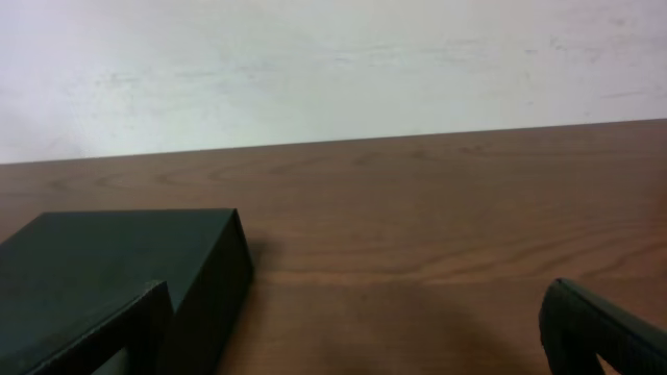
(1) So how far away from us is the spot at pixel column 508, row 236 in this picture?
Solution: About 35.0 cm.
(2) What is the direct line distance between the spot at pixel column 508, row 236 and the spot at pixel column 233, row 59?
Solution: Roughly 48.2 cm in a straight line.
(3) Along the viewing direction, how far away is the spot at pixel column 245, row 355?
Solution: 26.6 cm from the camera.
